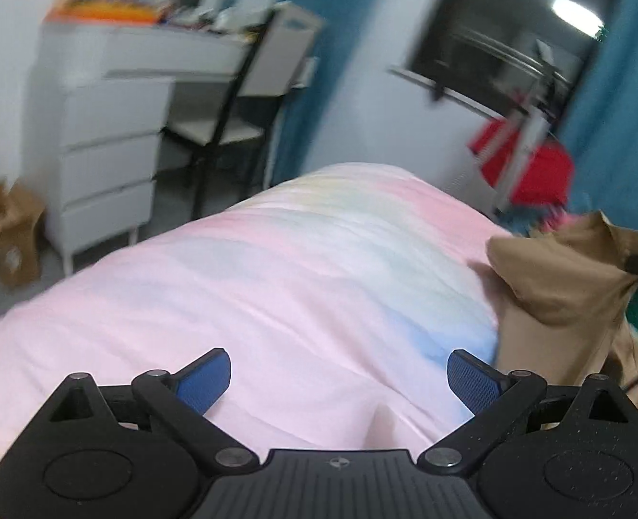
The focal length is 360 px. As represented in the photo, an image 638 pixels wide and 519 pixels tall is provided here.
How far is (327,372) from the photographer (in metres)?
0.220

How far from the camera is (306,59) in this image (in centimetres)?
127.8

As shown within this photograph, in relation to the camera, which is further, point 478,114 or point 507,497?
point 478,114

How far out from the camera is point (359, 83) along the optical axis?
166.8 cm

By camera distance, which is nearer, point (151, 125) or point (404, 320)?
point (404, 320)

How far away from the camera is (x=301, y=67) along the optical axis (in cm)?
129.9

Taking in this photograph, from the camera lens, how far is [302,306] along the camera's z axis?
0.263 meters

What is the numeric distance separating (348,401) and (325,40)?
1822mm

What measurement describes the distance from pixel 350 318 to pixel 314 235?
0.108 m

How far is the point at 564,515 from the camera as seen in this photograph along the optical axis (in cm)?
3.7

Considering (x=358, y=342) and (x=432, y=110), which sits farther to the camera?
(x=432, y=110)

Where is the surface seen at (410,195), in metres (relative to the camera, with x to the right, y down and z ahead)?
(0.134, -0.095, 0.511)

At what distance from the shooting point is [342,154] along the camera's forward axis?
181.9cm

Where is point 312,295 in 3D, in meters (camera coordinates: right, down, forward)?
(-0.005, 0.027, 0.278)

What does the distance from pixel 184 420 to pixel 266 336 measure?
6.15 inches

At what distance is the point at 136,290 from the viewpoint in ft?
0.720

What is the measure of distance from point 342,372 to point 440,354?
9.2cm

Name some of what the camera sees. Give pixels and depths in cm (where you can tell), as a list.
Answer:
- cardboard box (6, 230)
- white dresser (107, 134): 82.7 cm
- dark chair (279, 52): 109.6 cm
- lifted tan garment (558, 278)
